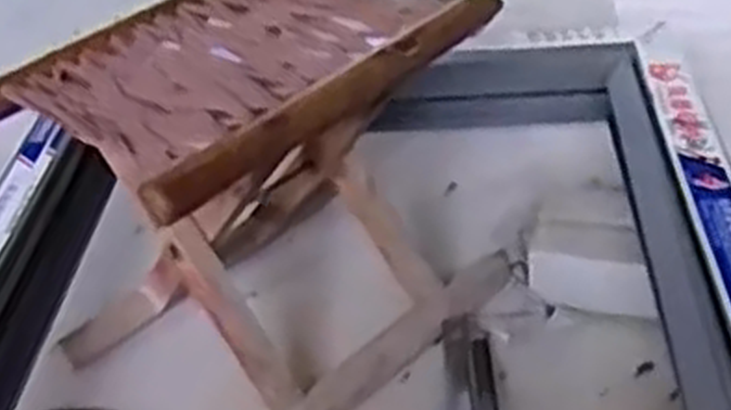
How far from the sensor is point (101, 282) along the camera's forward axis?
0.98 meters

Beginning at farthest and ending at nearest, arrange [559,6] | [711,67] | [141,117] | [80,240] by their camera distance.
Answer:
[559,6] → [711,67] → [80,240] → [141,117]

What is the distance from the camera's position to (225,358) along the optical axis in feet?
2.87

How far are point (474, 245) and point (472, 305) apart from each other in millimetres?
119

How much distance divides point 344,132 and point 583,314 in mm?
248

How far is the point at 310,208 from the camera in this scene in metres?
1.08

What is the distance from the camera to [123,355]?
3.058 ft

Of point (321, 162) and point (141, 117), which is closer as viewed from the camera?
point (141, 117)

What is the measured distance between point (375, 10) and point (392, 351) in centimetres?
26.6

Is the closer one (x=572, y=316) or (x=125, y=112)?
(x=125, y=112)

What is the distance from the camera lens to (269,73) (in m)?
0.78

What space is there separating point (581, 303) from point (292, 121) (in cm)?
32.9

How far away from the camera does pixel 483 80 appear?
99.7 centimetres

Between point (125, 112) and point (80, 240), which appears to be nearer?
point (125, 112)

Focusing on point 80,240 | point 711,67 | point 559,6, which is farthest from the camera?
point 559,6

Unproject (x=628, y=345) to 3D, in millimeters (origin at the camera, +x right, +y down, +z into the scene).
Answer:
(207, 112, 893)

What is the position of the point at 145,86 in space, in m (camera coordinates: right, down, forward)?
(-0.162, -0.088, 0.824)

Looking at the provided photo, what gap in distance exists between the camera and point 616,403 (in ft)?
2.78

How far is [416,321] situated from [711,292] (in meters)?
0.26

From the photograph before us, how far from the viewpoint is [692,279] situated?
739 millimetres

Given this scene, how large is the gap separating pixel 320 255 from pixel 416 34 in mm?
312

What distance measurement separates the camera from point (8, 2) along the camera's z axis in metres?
1.70

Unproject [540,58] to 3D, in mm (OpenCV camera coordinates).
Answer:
(154, -129, 1003)
